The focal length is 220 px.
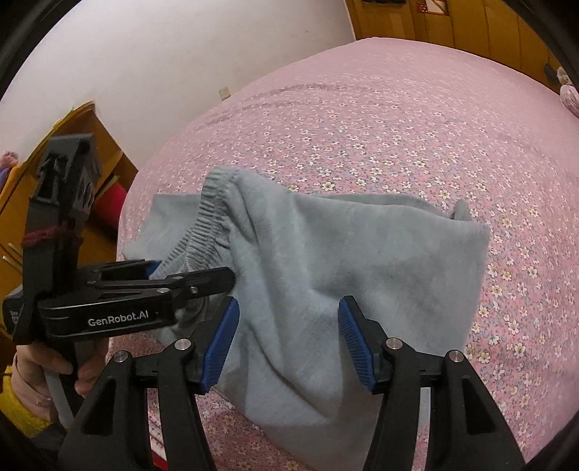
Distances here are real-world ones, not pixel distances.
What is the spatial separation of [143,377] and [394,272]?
136 millimetres

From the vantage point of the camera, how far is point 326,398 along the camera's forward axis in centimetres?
10.2

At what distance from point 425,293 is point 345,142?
18.5 centimetres

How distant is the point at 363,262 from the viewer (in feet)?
0.422

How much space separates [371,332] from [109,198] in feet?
3.645

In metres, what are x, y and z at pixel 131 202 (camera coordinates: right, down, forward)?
(-0.305, -0.078, 0.345)

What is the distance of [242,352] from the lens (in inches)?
5.36

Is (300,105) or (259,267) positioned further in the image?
(300,105)

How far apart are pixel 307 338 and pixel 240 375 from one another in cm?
5.7

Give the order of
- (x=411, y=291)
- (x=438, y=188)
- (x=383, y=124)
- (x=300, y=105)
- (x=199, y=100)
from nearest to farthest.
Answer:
(x=411, y=291), (x=438, y=188), (x=383, y=124), (x=300, y=105), (x=199, y=100)

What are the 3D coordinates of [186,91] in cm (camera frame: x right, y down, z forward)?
(-60.4, -89.0, 97.8)

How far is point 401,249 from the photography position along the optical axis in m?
0.125

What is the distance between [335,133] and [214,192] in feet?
0.558

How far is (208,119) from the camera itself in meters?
0.428

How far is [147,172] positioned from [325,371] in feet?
1.583

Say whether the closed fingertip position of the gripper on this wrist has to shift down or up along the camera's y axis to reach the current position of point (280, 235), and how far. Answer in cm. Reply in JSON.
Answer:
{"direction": "up", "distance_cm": 4.2}

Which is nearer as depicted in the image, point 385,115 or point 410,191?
point 410,191

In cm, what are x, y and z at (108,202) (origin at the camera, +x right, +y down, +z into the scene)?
(-83.1, -18.4, 75.3)

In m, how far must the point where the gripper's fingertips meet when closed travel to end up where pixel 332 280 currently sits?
0.028

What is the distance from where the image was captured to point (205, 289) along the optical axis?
0.134 m

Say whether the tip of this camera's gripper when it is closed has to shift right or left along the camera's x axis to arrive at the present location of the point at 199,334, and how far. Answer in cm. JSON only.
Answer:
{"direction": "left", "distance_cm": 3.9}

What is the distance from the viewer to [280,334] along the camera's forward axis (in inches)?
5.00

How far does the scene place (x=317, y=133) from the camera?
0.837ft

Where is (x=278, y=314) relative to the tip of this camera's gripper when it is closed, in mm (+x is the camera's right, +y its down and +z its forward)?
(-8, 7, 3)

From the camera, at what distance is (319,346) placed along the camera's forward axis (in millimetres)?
116

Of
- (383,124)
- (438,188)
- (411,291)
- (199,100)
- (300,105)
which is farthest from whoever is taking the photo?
(199,100)
